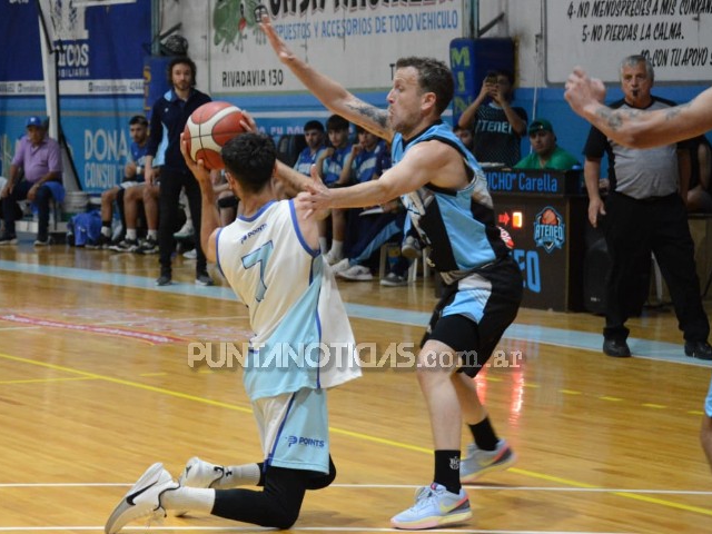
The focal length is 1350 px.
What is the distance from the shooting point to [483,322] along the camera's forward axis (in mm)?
5758

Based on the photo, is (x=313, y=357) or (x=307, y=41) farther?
(x=307, y=41)

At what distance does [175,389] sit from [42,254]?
1009cm

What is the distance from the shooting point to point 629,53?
13.8 meters

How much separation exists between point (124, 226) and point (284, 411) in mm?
13748

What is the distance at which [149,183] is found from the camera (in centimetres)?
1544

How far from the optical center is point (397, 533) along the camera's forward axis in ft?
17.7

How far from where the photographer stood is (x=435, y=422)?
5.55 m

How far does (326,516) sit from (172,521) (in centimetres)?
64

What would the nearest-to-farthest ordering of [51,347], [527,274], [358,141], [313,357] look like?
[313,357], [51,347], [527,274], [358,141]

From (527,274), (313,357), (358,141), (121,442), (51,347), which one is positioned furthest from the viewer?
(358,141)

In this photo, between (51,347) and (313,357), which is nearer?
(313,357)

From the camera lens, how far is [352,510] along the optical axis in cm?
577

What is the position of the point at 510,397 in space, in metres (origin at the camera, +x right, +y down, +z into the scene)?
(0.97, 0.82, 8.52)

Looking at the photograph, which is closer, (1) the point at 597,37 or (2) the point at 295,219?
(2) the point at 295,219

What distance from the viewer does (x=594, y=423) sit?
7724mm

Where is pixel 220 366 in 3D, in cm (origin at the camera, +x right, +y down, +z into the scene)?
(-97, 71, 971)

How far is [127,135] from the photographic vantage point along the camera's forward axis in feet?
66.9

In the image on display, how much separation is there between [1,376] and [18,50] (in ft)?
48.2

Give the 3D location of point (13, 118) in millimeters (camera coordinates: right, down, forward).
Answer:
(-5801, -2519, 22948)

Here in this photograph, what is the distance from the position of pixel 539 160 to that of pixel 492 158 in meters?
1.28

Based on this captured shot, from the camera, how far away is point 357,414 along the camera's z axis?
7992 millimetres

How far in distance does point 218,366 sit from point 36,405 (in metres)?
1.83
